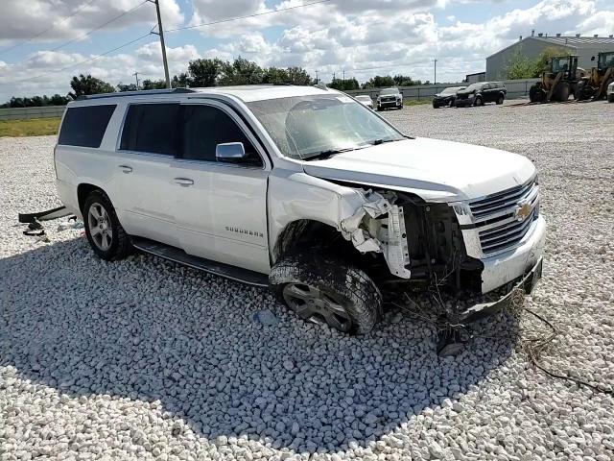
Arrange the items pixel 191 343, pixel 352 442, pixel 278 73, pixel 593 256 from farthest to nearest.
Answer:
pixel 278 73 > pixel 593 256 > pixel 191 343 > pixel 352 442

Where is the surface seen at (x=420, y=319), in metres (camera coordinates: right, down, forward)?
(0.97, 0.75, 4.40)

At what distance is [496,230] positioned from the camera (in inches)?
148

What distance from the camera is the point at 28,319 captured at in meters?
4.98

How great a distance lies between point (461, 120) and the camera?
2459 centimetres

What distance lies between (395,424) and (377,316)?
38.5 inches

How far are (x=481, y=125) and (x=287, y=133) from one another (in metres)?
18.5

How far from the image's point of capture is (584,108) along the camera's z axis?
26.4 metres

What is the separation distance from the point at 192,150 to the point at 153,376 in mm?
2175

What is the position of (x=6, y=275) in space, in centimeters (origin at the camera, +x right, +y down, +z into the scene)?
(-364, 54, 626)

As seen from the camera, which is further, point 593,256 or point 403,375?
point 593,256

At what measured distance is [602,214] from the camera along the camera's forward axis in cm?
705

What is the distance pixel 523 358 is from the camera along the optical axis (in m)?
3.72

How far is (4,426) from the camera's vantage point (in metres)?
3.32

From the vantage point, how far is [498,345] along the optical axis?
3938 mm

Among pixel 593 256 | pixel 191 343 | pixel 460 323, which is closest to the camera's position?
pixel 460 323

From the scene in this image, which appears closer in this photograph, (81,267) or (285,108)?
(285,108)

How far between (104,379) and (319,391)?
5.29 ft

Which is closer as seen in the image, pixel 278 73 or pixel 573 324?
pixel 573 324

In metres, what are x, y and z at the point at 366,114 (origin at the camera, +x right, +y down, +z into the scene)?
(0.63, -1.23, 5.49)

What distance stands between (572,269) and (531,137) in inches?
459

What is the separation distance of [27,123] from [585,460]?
2162 inches

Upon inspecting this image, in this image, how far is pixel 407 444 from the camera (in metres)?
2.98
